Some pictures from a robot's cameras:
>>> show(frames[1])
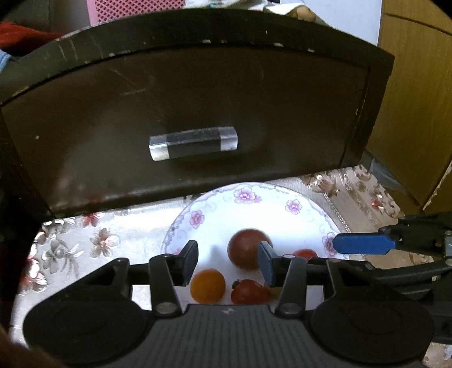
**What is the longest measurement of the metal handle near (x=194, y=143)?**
~3.5 in.

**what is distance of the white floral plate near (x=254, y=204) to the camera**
~9.6 in.

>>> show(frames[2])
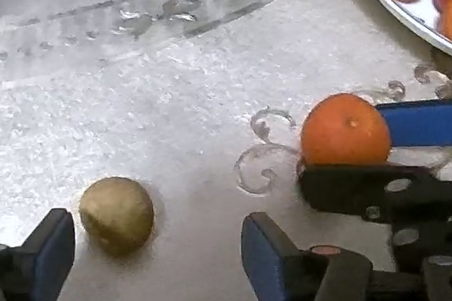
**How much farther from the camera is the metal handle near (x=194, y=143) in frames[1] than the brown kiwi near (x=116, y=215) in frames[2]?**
1.2 in.

